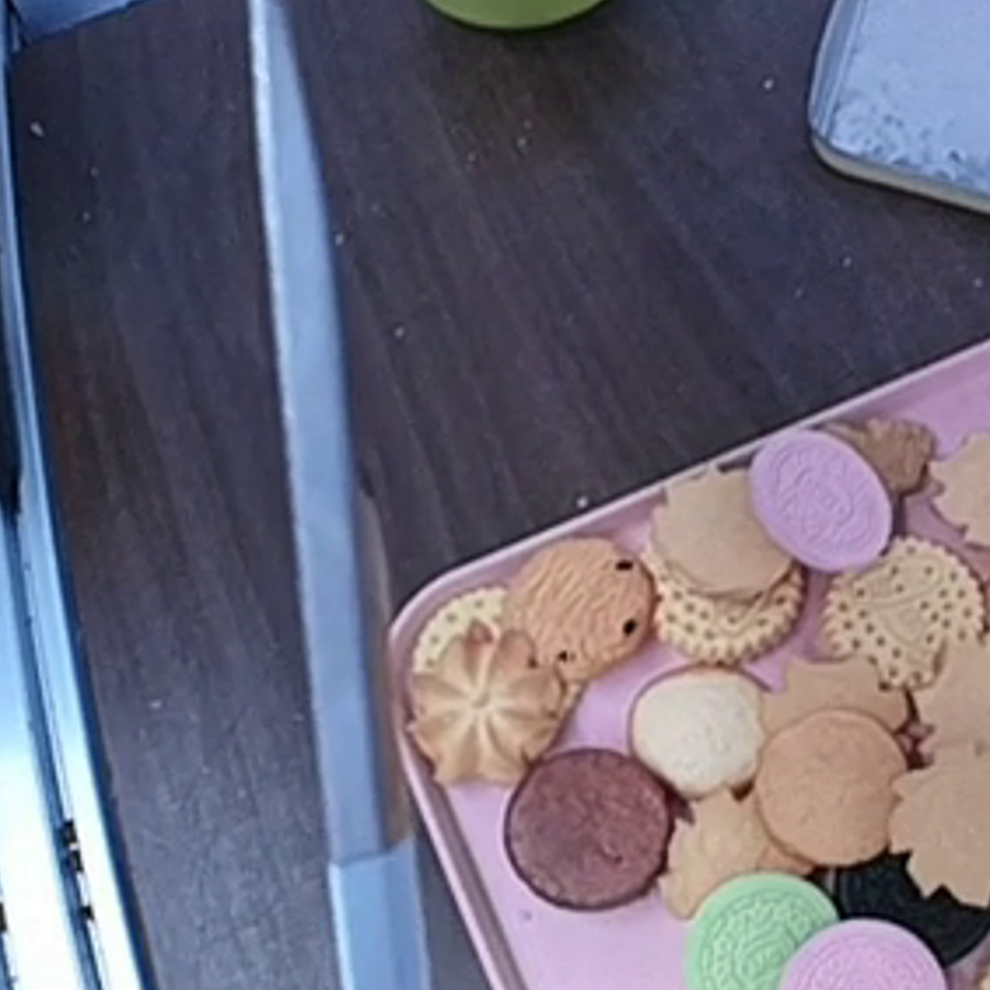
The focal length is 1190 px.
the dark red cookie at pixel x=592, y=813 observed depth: 0.302 m
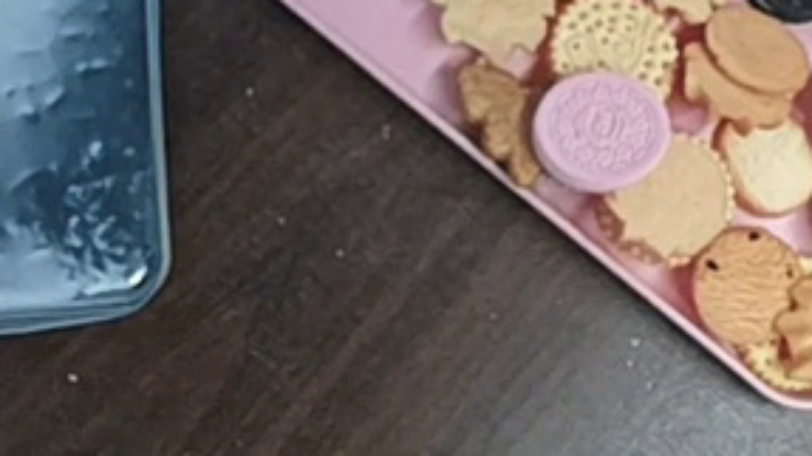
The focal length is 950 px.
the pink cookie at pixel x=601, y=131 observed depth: 0.305 m
